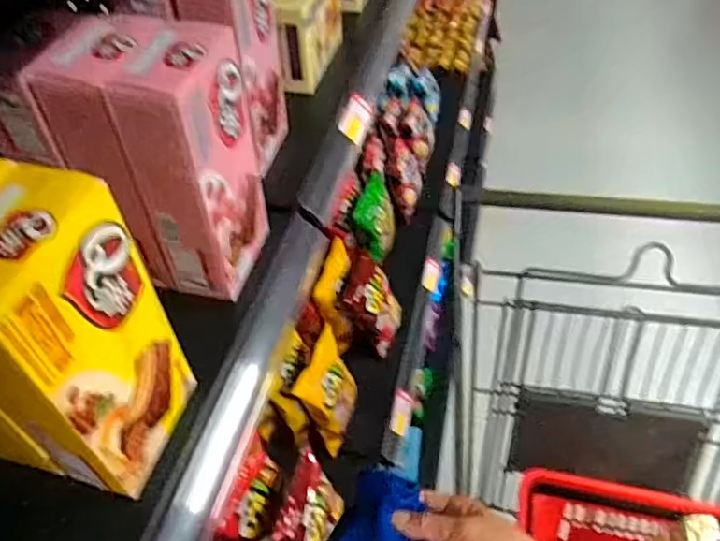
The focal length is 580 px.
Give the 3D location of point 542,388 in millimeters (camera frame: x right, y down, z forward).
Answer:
(270, 175, 856)

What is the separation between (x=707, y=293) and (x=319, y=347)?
597mm

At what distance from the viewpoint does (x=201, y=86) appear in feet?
1.411

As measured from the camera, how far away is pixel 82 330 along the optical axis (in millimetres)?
345

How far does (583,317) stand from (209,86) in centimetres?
57.8

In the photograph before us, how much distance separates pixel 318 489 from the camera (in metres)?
0.890

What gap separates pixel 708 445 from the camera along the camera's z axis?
830 mm

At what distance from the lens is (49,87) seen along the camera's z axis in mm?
428

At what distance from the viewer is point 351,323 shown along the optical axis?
3.948 ft

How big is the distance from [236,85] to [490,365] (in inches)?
22.24

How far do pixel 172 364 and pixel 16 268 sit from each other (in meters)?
0.185

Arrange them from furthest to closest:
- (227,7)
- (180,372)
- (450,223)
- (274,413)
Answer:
(450,223) > (274,413) > (227,7) > (180,372)

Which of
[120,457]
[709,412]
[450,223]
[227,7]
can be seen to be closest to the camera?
[120,457]

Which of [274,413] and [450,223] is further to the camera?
[450,223]

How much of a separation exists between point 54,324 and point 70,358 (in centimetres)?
2.7

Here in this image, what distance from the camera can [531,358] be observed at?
840 millimetres

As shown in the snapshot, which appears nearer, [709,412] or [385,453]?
[709,412]

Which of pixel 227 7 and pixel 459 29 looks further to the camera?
pixel 459 29

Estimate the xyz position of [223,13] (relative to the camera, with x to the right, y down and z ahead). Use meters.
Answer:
(-0.128, -0.241, 0.544)

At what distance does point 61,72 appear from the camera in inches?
16.76

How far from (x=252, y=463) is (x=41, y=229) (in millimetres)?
667

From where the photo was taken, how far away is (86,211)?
0.332 meters

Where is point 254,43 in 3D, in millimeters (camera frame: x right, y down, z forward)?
(-110, -237, 605)
